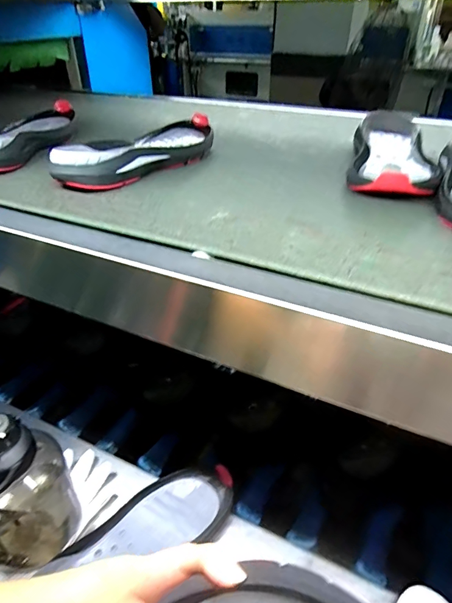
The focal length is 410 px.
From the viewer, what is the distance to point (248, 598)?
286 millimetres

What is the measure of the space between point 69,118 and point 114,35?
54.9cm

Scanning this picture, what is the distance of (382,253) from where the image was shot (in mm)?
418

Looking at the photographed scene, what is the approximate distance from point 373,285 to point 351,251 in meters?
0.064

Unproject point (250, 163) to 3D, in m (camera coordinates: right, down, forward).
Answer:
(0.038, -0.218, 0.642)

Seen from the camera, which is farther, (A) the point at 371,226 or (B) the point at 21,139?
(B) the point at 21,139

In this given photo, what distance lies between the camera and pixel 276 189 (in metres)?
0.552

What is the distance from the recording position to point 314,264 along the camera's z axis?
0.399 meters

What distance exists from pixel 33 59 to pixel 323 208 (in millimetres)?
943

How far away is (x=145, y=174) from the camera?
1.946ft

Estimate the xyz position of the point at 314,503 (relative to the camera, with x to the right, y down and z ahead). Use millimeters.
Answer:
(138, 316, 637)

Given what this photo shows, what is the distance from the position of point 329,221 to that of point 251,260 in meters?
0.128

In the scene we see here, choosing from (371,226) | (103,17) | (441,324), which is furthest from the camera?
(103,17)

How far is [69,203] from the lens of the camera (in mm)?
528

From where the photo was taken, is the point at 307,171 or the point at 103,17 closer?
the point at 307,171

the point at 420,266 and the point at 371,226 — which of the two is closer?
the point at 420,266

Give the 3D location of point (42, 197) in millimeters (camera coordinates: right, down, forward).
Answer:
(-248, -141, 552)

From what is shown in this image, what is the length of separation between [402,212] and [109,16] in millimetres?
1038

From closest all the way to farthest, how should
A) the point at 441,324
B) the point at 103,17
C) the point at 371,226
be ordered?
the point at 441,324 < the point at 371,226 < the point at 103,17

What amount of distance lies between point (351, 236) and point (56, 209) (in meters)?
0.364

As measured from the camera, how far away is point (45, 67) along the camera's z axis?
1.082 meters

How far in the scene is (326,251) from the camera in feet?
1.371

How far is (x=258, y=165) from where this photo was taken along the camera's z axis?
2.089ft
